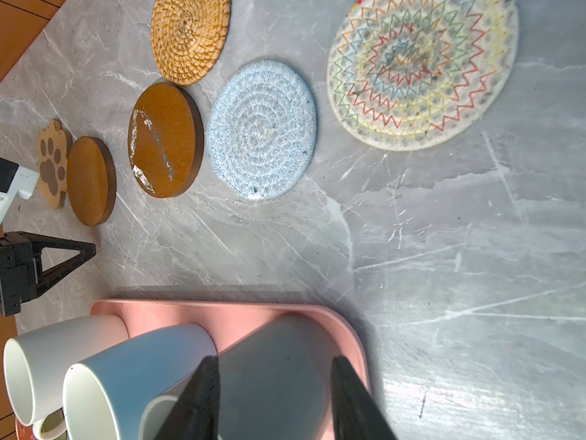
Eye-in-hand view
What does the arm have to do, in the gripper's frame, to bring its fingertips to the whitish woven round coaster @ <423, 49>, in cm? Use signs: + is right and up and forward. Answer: +8.7, +8.4, +13.2
